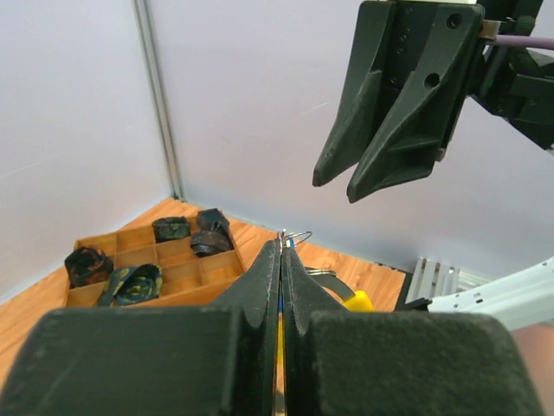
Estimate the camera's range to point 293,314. about 7.5 centimetres
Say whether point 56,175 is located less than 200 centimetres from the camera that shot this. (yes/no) yes
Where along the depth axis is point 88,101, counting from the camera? about 75.4 centimetres
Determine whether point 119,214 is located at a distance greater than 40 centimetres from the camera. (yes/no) yes
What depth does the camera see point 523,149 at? about 59.4 centimetres
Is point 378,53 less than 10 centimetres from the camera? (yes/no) no
